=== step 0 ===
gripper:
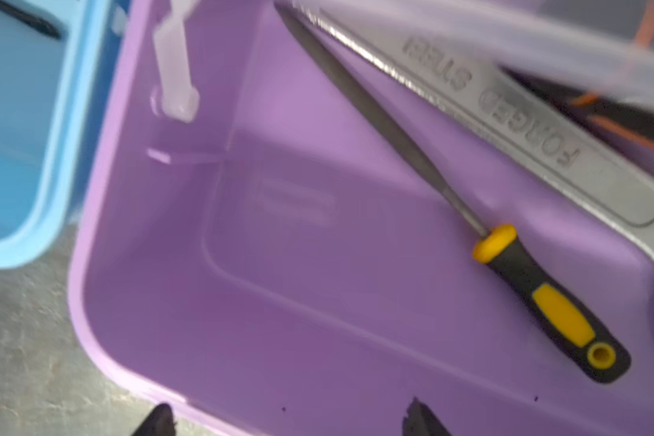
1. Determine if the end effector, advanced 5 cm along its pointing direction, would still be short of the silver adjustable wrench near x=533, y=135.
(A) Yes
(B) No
(A)
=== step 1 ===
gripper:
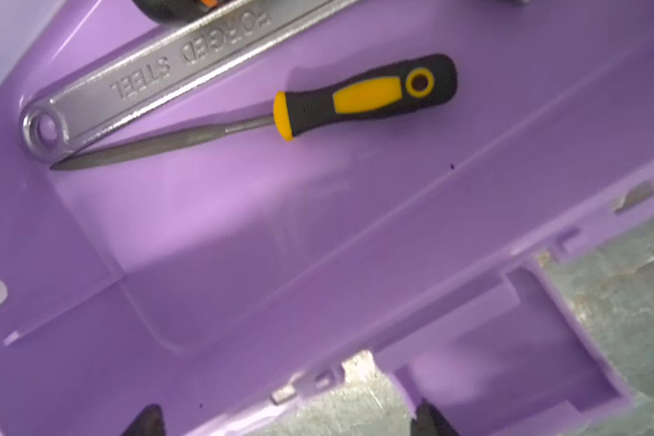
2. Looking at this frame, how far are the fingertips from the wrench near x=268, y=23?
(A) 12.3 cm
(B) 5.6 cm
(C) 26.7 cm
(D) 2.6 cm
(A)
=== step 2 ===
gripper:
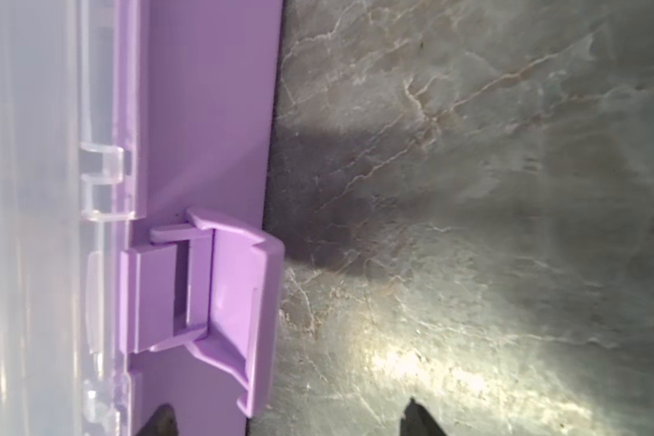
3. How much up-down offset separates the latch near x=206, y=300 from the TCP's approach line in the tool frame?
Up 0.6 cm.
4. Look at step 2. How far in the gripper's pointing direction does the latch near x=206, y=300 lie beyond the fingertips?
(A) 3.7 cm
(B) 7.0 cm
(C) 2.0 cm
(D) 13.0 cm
(A)
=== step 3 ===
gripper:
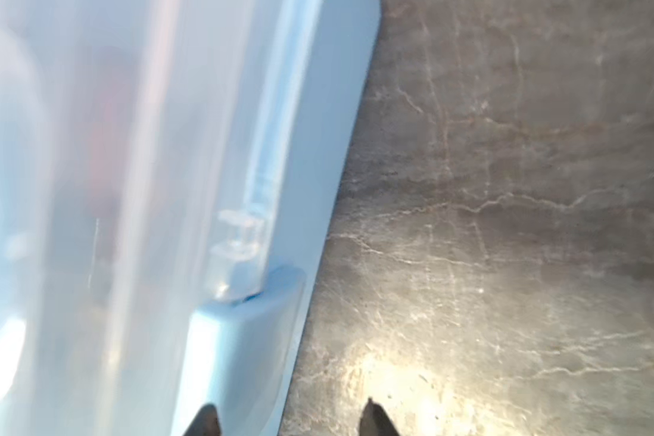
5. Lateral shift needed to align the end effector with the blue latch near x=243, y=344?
Left 1.1 cm.
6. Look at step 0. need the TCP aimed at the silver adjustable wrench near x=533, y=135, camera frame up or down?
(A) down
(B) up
(B)
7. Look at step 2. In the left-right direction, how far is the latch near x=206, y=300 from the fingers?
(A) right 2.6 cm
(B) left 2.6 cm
(B)
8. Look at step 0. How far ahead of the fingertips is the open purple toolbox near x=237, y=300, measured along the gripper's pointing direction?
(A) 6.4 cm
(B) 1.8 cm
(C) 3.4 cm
(A)
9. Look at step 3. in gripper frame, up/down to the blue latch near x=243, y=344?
Up 1.3 cm.
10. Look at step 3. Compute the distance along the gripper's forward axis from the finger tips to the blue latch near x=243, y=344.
1.4 cm.
